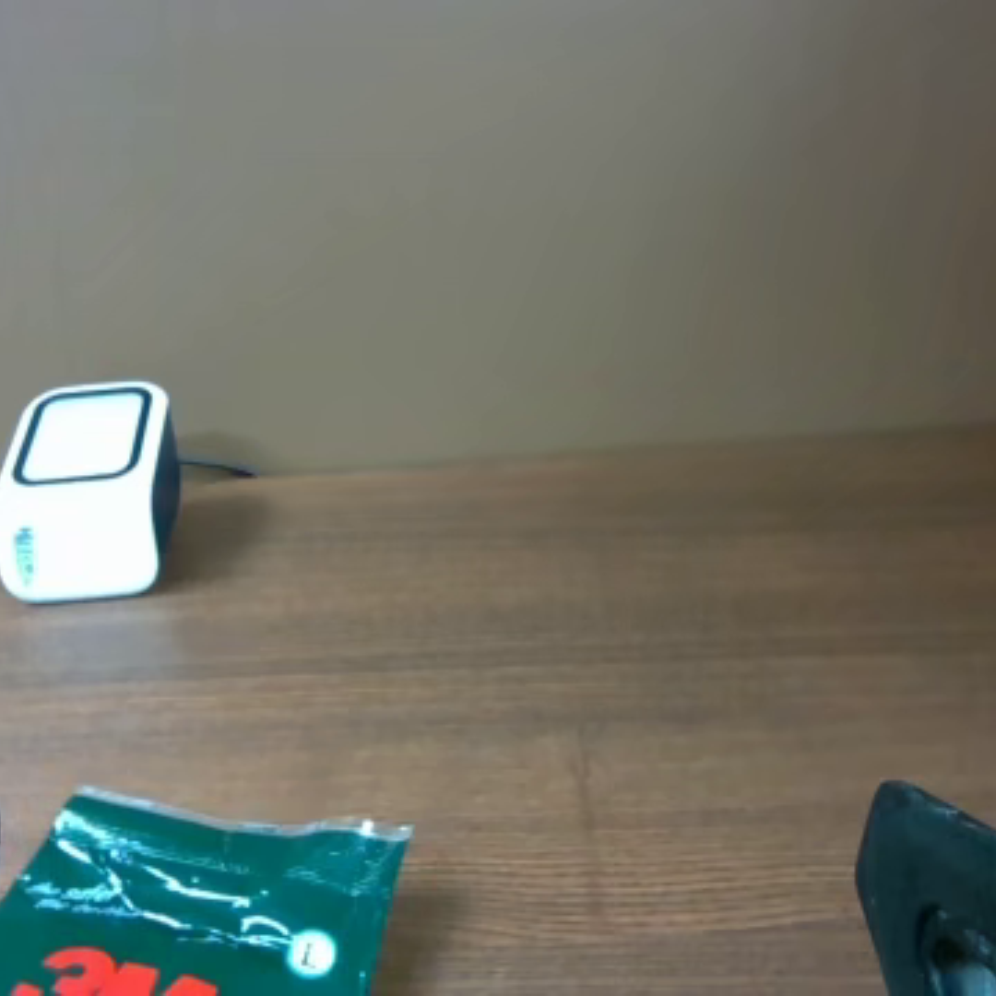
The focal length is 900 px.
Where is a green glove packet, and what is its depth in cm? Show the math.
Location: (170, 903)
Endpoints: (9, 892), (391, 892)
Apparent span = 391 - 9 = 382 px
Physical span ≈ 12.8 cm
Depth = focal length * physical span / apparent span = 900 * 12.8 / 382 = 30.2 cm
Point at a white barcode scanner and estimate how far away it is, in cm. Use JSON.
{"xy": [84, 507], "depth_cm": 48.9}
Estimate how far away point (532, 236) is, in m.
0.589
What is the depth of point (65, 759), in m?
0.391
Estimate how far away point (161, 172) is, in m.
0.564
